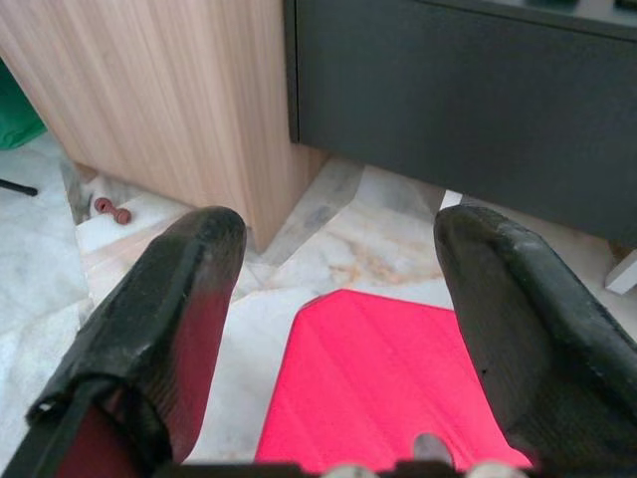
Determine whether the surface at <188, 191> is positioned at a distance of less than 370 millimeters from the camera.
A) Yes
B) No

B)

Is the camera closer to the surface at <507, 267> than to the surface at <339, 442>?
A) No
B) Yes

B)

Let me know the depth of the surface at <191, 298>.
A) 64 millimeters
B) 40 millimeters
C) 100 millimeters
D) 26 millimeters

A)

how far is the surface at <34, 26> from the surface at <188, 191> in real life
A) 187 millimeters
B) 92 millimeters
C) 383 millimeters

C)

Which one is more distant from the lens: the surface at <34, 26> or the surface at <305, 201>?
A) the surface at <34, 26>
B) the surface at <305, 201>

B)

